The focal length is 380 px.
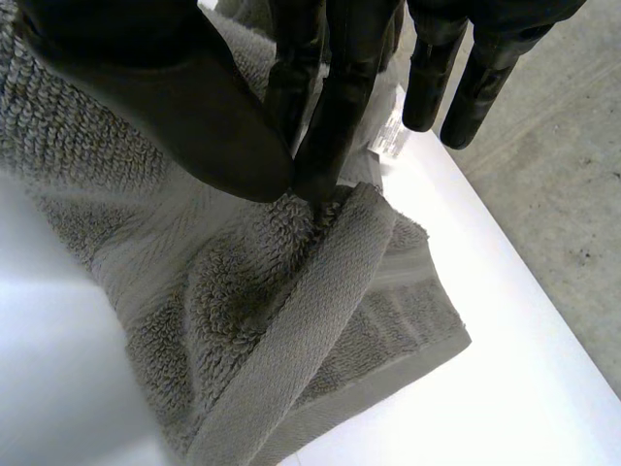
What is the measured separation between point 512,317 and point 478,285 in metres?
0.060

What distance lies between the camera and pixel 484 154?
0.652 metres

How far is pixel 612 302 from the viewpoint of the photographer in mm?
531

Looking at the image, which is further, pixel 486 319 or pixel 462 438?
pixel 486 319

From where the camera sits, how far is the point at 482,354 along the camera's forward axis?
36.6 centimetres

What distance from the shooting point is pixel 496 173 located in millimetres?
638

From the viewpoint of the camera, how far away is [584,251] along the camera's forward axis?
0.553 metres

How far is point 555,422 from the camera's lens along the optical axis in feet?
1.246

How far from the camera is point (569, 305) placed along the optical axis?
567 millimetres

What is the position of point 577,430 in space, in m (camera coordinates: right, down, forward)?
(0.286, 0.212, 0.401)

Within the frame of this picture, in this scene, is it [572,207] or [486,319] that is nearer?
[486,319]

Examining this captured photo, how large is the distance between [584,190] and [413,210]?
29.2 centimetres

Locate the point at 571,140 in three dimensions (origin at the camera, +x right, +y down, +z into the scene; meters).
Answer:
(0.394, -0.133, 0.563)

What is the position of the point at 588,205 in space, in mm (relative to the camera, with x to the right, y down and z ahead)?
(408, -35, 549)

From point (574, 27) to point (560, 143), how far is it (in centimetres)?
16.8

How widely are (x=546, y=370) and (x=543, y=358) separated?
1.5cm

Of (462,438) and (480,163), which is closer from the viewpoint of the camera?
(462,438)

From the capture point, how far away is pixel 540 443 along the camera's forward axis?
0.343 m

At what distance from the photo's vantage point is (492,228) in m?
0.606

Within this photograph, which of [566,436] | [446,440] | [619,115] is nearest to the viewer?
[446,440]

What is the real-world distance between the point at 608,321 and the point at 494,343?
27.1 cm

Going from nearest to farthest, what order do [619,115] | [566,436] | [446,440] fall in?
[446,440], [566,436], [619,115]

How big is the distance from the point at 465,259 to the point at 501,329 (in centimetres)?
9.2
